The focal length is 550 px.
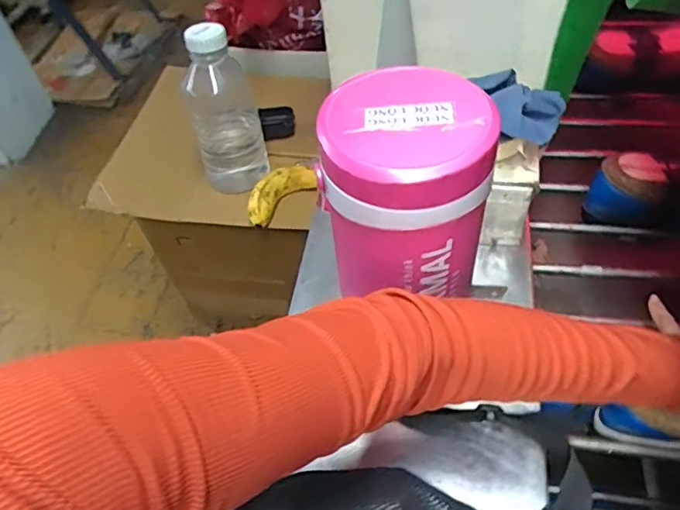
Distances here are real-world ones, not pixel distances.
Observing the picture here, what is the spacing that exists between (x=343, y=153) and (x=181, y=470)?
0.223 meters

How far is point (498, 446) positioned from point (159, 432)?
35.1 centimetres

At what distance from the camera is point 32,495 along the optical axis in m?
0.147

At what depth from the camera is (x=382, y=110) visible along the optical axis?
363mm

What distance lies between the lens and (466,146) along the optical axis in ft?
1.111

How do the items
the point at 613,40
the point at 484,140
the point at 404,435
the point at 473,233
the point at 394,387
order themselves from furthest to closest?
the point at 613,40
the point at 404,435
the point at 473,233
the point at 484,140
the point at 394,387

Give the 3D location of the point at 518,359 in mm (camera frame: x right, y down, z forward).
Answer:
(112, 65, 347)

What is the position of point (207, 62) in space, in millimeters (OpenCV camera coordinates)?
(-157, -228, 657)

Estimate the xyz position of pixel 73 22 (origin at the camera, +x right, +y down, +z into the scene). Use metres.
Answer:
(-1.039, -0.906, 2.167)

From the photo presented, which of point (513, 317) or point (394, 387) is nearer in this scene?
point (394, 387)

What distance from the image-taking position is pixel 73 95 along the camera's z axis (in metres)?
2.091

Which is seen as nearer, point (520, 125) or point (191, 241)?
point (520, 125)

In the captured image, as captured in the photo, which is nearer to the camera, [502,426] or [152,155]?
[502,426]

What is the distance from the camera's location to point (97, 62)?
2.266m

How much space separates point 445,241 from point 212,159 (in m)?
0.494

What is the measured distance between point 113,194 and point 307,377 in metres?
0.650

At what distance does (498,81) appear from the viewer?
53.5cm

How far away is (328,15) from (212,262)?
1.471 ft

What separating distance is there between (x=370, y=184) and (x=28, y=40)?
2345 millimetres

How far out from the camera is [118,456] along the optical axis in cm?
17.0

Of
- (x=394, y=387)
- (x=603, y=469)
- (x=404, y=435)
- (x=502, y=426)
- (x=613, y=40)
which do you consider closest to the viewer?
(x=394, y=387)

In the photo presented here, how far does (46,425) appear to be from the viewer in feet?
0.532

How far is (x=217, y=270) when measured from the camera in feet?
2.973
